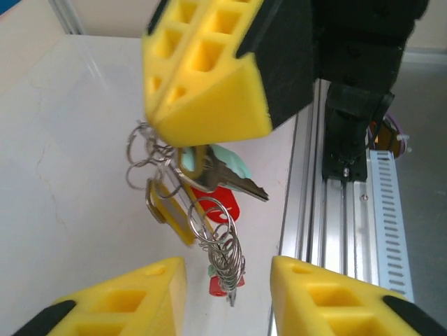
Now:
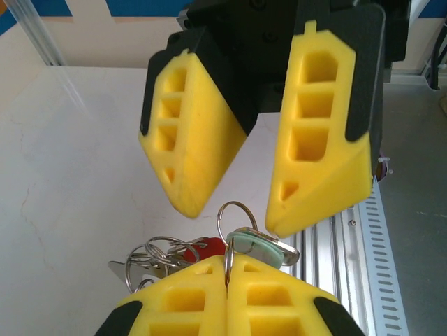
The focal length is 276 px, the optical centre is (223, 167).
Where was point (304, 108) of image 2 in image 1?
moved
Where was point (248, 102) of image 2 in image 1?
moved
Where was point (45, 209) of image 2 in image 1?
[58, 169]
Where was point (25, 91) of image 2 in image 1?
[45, 58]
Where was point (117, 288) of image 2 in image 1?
[124, 246]
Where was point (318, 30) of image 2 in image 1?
out of view
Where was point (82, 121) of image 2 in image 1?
[98, 88]
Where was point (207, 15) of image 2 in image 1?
moved
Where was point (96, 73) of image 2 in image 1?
[114, 43]
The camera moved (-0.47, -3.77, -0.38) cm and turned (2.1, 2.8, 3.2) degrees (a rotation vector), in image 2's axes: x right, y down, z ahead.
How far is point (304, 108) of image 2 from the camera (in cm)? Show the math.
Same point in image 1: it moved, so can't triangulate
Estimated depth ≈ 8.6 cm
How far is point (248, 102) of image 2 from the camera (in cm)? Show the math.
Same point in image 1: it moved, so can't triangulate
Estimated depth ≈ 15.1 cm
